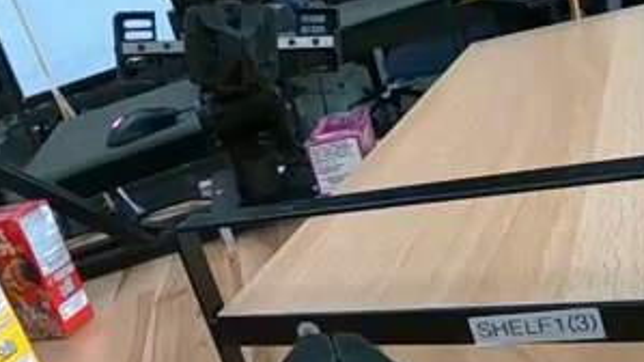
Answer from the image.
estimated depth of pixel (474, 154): 32.1 cm.
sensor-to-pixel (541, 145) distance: 30.5 cm.
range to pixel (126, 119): 114.6 cm.
